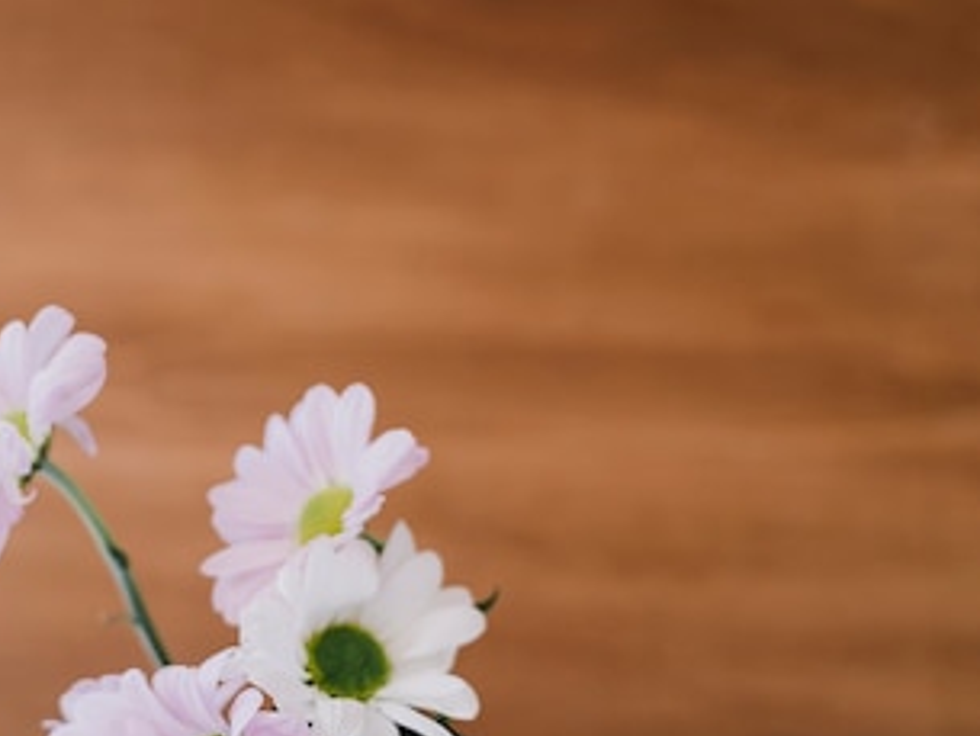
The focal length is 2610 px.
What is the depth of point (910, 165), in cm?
68.5
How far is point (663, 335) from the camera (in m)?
0.681
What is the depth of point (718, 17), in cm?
68.8
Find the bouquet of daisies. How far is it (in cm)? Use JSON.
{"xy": [268, 692], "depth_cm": 46.3}
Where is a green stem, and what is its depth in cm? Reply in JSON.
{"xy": [110, 560], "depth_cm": 49.8}
